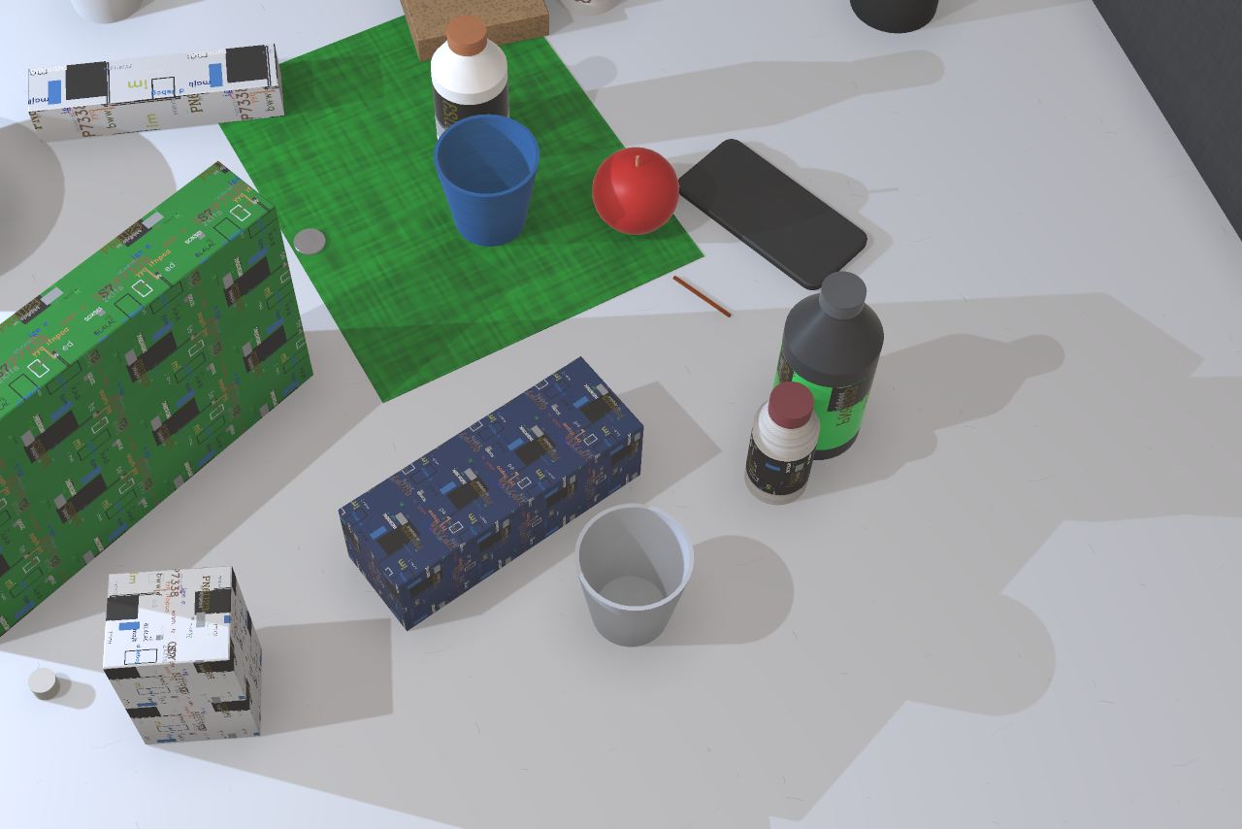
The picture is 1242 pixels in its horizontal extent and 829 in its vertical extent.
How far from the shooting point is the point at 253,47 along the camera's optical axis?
1.438 meters

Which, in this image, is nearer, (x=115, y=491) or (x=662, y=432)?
(x=115, y=491)

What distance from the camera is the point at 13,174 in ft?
4.640

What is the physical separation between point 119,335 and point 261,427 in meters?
0.210

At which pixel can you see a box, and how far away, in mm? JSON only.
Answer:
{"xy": [492, 491], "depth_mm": 1196}

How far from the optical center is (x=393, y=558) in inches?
45.99

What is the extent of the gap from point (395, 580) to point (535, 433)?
14.4cm

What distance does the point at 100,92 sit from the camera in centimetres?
140.9

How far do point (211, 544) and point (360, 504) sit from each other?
13.3 centimetres

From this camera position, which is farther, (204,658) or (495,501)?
(495,501)

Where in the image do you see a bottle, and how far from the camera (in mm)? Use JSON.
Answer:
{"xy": [833, 357], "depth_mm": 1192}

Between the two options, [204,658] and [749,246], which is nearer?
[204,658]

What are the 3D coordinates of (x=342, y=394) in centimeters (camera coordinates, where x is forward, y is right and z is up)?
(131.6, -20.7, 1.5)

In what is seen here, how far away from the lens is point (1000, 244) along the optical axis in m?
1.404

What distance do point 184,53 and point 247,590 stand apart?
0.468 meters

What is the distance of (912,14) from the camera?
149.9cm

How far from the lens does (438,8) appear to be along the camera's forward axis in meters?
1.481

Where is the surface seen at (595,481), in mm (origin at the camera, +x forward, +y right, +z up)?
(1242, -18, -47)

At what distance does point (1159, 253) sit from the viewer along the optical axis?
140.3 cm
